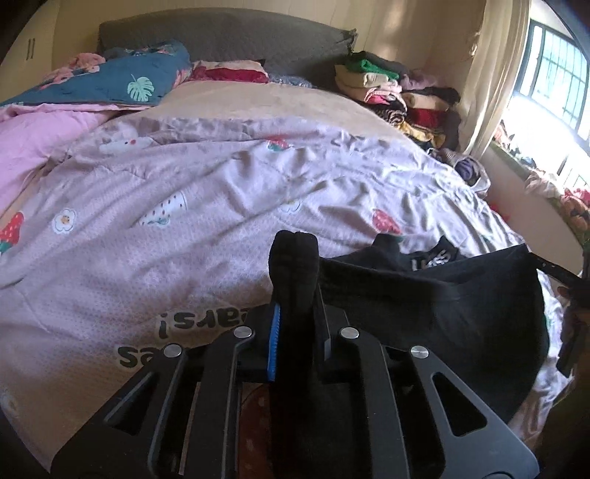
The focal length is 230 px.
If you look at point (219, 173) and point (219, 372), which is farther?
point (219, 173)

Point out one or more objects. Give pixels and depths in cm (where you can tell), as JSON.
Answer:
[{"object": "teal leaf-print blanket", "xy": [110, 81]}, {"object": "small black garment", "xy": [442, 306], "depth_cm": 17.9}, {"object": "lilac strawberry-print duvet", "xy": [206, 221], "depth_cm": 22.3}]

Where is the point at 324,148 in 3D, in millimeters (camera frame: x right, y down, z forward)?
(61, -178, 444)

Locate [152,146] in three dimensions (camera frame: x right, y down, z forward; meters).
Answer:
(-0.236, -0.146, 0.302)

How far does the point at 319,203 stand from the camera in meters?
0.292

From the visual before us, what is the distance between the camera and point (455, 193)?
505mm

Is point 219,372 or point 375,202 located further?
point 375,202

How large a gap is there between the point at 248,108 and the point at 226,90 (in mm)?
351

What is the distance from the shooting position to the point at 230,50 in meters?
1.202

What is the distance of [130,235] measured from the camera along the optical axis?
0.589 ft

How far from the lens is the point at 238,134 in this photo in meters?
0.373

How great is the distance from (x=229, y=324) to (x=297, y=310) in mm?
81

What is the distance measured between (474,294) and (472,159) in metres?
1.670

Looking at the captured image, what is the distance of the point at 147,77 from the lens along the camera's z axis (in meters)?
0.501

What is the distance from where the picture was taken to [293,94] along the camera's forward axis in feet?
3.298

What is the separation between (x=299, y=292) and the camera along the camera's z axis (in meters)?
0.105

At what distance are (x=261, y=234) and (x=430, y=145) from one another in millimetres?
1757

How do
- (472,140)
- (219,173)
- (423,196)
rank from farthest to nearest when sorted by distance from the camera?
(472,140) → (423,196) → (219,173)
